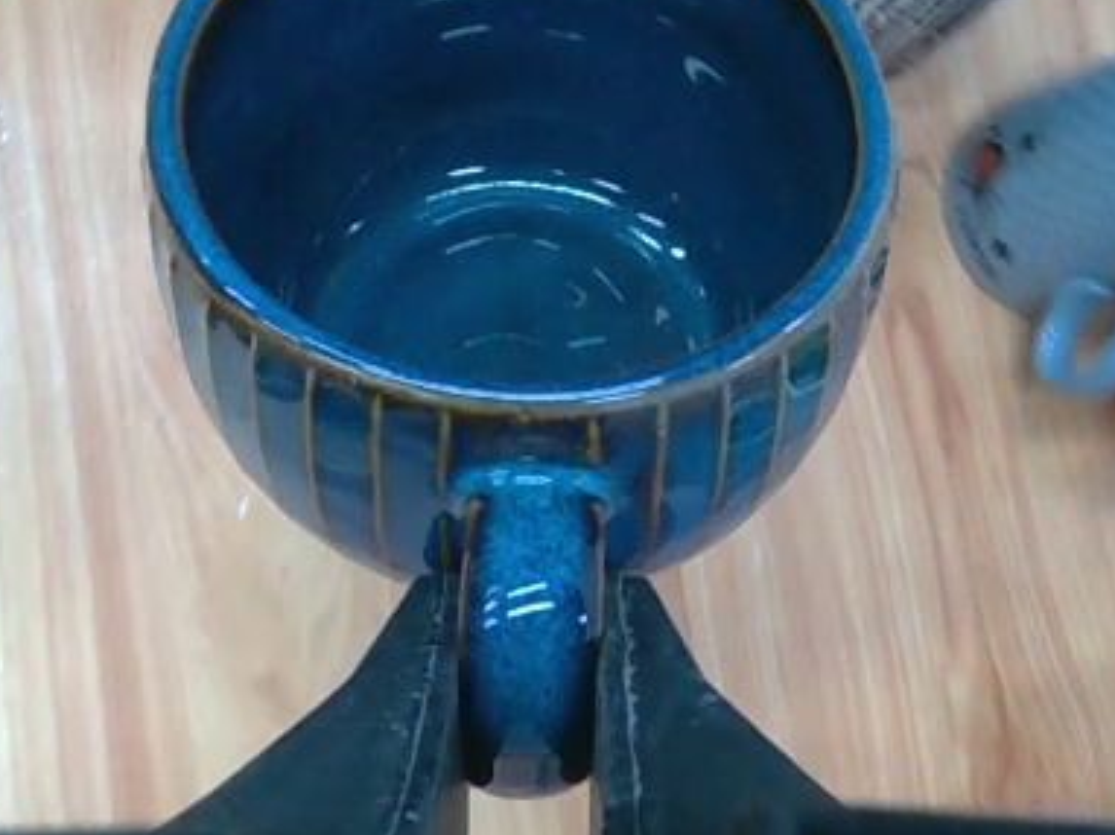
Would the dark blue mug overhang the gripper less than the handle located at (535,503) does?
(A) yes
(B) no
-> (B) no
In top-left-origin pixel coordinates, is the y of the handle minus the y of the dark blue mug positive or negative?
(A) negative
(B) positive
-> (B) positive
